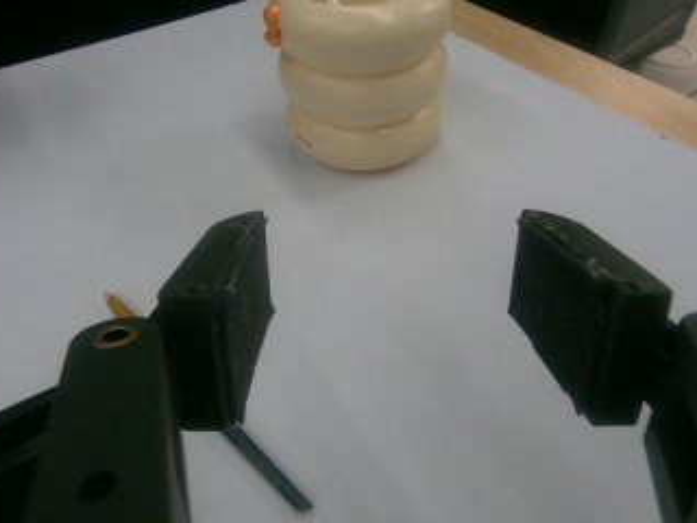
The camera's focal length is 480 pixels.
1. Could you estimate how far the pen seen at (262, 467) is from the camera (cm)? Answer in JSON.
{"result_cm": 18.6}
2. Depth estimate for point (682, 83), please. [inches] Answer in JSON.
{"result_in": 64.9}
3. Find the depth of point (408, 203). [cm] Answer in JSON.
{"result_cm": 28.2}
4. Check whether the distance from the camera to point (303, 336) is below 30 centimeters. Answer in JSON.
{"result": true}
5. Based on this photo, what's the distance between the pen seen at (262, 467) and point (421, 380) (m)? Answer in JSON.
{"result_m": 0.075}
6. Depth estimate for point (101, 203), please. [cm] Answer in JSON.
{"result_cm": 29.7}
